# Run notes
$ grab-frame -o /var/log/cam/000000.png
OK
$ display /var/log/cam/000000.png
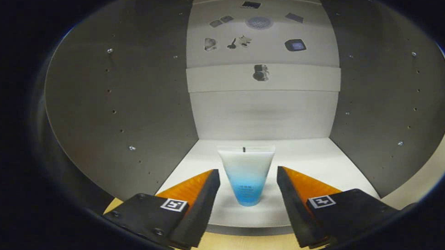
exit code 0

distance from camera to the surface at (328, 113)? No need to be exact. Roughly 0.32 m from the viewpoint.
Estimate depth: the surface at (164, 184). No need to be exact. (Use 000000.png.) The camera is 0.25 m from the surface at (164, 184).
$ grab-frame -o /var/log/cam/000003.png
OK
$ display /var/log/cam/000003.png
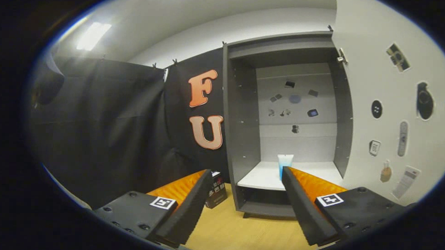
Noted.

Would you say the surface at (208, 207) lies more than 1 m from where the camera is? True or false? false
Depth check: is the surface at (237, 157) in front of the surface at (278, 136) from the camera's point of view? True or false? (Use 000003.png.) true
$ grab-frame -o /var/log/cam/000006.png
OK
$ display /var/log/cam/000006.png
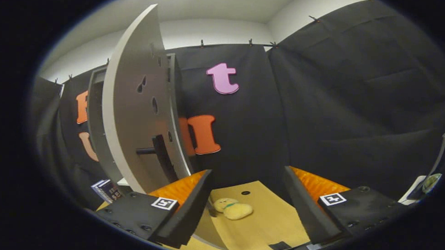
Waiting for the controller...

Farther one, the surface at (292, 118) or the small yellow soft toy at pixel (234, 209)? I'd go with the surface at (292, 118).
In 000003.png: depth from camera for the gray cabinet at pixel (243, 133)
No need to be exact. It's roughly 0.58 m from the lens.
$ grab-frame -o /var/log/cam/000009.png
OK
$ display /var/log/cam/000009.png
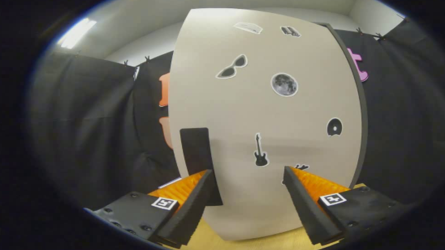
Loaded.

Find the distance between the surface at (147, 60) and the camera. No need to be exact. The surface at (147, 60) sits about 1.17 m away.
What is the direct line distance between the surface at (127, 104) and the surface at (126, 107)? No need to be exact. Roughly 0.03 m in a straight line.
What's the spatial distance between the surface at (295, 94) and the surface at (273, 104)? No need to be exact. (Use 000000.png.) They're about 0.06 m apart.
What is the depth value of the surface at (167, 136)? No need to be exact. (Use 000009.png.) Estimated at 1.00 m.
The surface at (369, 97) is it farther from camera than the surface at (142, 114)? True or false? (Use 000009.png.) false
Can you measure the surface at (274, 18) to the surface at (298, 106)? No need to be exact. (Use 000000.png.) Looks like 0.27 m.
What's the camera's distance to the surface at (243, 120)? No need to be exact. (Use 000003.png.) 0.57 m, roughly.
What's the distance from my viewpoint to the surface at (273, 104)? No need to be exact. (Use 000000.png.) 0.34 m or so.
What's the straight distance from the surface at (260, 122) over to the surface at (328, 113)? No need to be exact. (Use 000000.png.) Just about 0.19 m.
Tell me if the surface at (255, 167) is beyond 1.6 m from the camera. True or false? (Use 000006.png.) false
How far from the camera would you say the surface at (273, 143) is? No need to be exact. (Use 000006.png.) The camera is 0.97 m from the surface at (273, 143).
